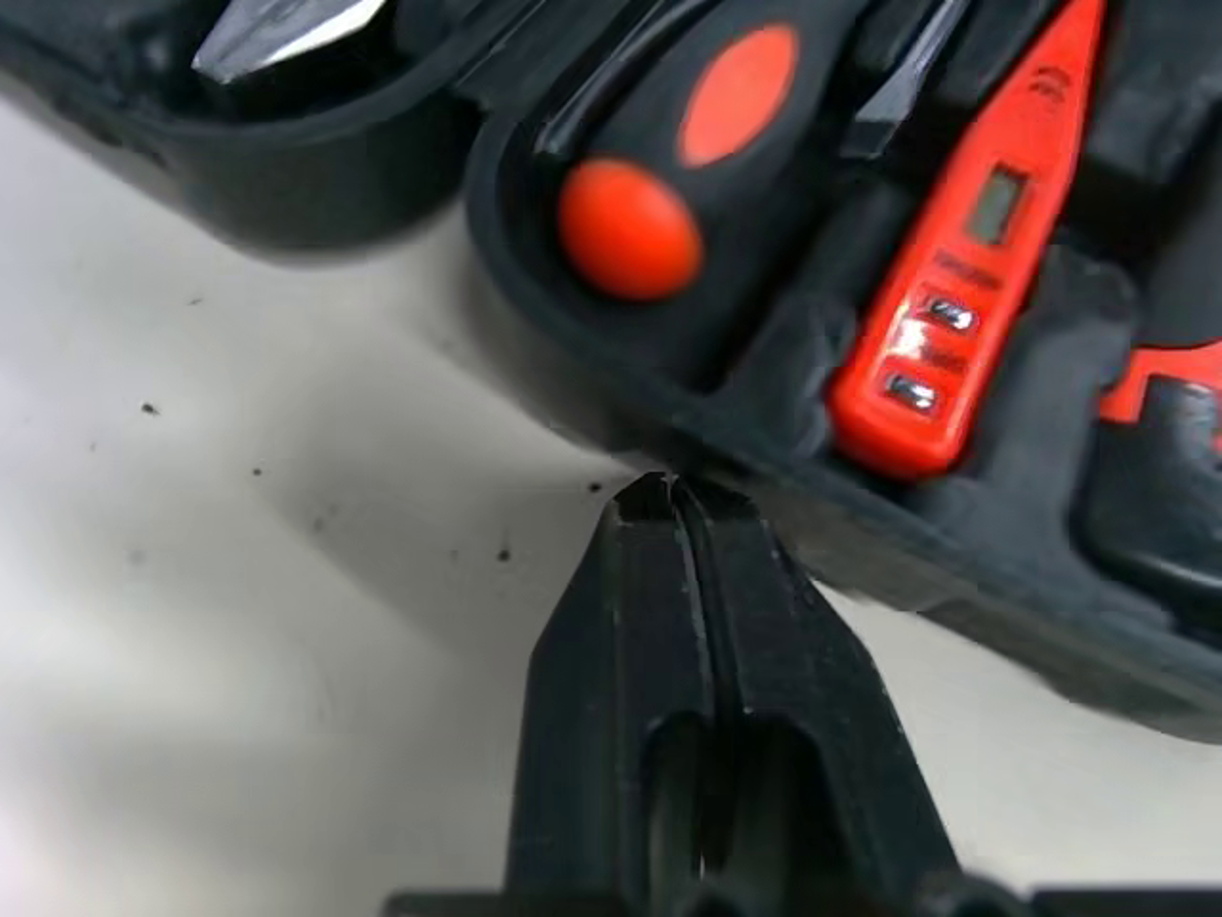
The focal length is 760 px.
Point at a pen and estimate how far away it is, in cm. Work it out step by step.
Pixel: (955, 270)
Opposite edges: (922, 208), (1040, 257)
Apparent size = √((1040 - 922)² + (257 - 208)²) = 128 px
Actual size ≈ 1.7 cm
Depth = focal length · actual size / apparent size = 760 · 1.7 / 128 = 10.1 cm
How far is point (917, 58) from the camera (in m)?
0.118
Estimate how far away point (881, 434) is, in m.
0.090
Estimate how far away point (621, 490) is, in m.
0.105
